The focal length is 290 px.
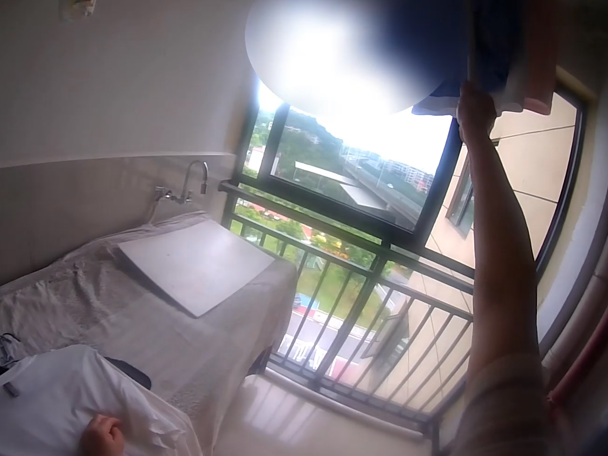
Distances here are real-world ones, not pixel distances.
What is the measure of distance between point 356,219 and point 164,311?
1061 mm

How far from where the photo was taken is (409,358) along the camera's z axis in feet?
9.028

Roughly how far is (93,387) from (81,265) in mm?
464

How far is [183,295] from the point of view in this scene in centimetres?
79.5

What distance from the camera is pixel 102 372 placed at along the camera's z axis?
1.338ft

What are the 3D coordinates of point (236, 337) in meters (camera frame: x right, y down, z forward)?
(-0.174, 0.294, 0.712)

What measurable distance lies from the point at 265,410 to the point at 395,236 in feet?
4.678

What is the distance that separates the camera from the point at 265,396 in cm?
164.0

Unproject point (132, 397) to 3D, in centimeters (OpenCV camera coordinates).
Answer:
(-30.9, 33.0, 40.0)

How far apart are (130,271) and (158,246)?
0.189 metres

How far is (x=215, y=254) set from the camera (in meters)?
1.084

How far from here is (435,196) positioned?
125.1 cm

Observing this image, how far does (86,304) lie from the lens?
0.583m

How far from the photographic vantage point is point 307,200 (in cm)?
152.7

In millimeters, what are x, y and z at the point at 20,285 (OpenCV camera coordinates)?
(-762, 169, 479)

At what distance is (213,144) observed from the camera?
1.297 meters
